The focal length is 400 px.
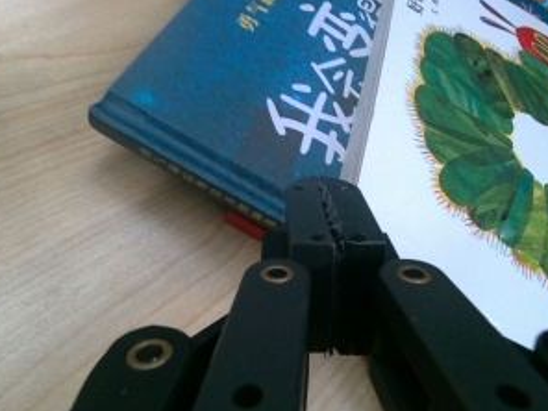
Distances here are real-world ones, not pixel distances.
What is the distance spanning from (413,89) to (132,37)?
115 mm

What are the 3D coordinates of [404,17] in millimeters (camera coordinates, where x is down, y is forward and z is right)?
(-79, 168, 55)

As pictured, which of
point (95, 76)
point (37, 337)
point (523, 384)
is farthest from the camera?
point (95, 76)

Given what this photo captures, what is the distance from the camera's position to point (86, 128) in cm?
14.5

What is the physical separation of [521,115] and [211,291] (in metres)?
0.142

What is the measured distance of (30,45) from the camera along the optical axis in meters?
0.150

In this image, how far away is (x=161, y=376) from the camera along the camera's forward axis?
55 mm

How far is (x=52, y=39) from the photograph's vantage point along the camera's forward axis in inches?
6.07

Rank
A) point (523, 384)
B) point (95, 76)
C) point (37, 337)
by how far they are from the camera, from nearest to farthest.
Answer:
point (523, 384), point (37, 337), point (95, 76)

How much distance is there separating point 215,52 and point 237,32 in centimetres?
1.4

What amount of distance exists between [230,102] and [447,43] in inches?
3.95

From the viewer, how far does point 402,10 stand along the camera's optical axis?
170 millimetres

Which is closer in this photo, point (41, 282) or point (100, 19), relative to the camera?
point (41, 282)

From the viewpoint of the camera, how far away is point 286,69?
0.148 metres

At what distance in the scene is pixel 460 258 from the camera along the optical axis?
0.108 meters

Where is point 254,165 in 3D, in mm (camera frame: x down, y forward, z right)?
(-13, 127, -6)

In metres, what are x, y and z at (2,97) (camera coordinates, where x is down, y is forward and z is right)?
(-0.038, 0.139, -0.094)

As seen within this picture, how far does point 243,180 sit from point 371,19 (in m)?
0.105

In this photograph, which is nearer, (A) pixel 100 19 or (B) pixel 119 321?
(B) pixel 119 321

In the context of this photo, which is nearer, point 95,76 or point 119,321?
point 119,321

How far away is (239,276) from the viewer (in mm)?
142

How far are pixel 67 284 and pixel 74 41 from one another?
0.315 feet

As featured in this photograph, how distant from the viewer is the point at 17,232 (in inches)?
4.89
